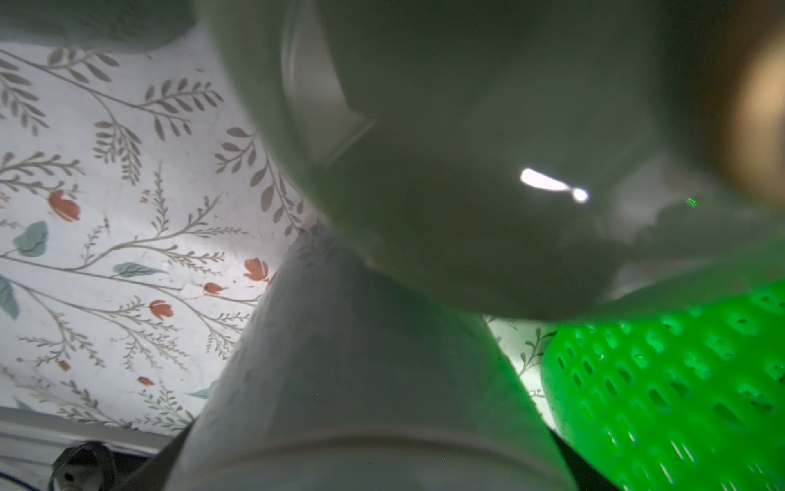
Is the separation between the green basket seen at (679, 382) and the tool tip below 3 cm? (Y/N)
N.
